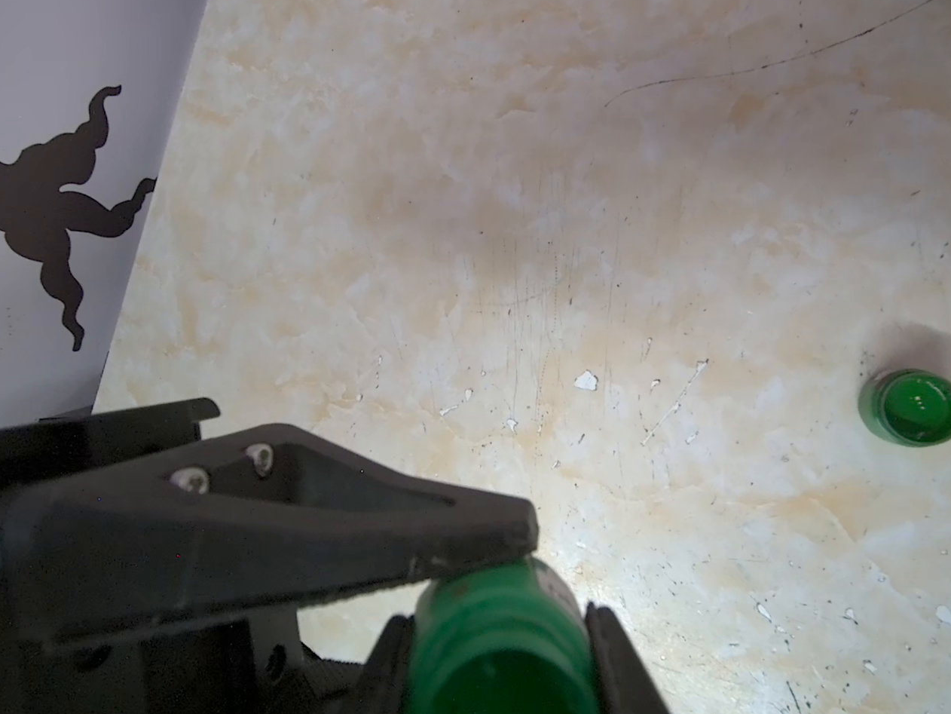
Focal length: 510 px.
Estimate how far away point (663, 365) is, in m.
0.29
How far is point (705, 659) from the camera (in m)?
0.28
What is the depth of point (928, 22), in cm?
25.3
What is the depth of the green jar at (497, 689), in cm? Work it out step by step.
Real size ~ 2.7 cm
Edges: (408, 689), (596, 689)
Size in the image = 596 - 408 = 188 px
Distance from the camera = focal length * real size / size in the image = 510 * 2.7 / 188 = 7.3 cm
